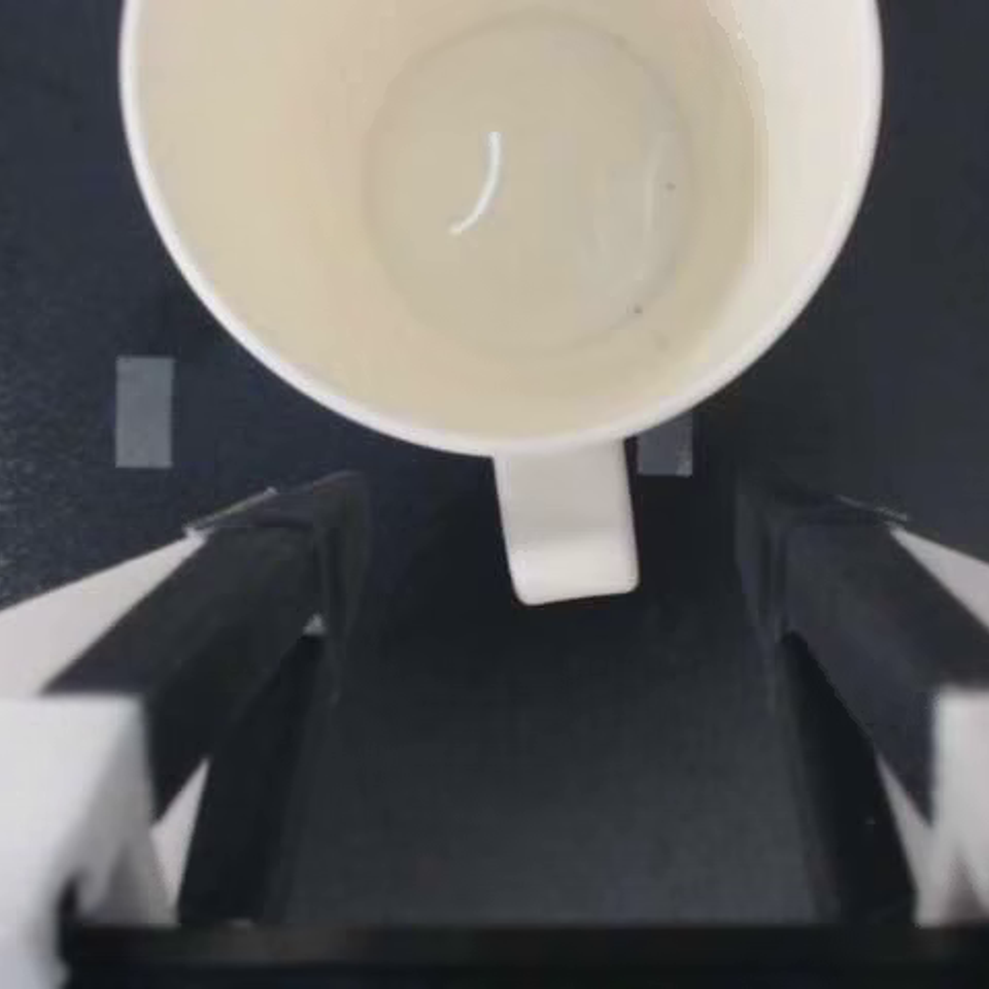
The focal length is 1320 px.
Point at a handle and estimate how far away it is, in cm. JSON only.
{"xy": [565, 526], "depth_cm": 15.1}
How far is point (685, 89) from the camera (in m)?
0.216
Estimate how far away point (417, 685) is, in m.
0.231
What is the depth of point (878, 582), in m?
0.088
